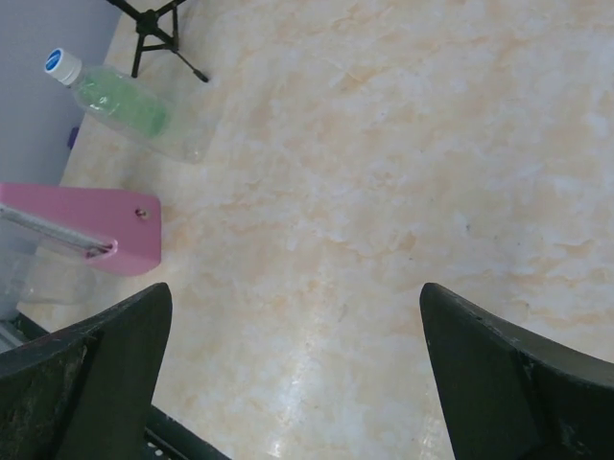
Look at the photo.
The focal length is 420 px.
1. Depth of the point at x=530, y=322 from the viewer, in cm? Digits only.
33.8
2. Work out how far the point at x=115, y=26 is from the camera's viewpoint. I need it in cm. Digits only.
85.5
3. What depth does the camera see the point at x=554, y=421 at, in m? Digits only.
0.070
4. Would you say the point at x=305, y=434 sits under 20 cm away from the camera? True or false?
false
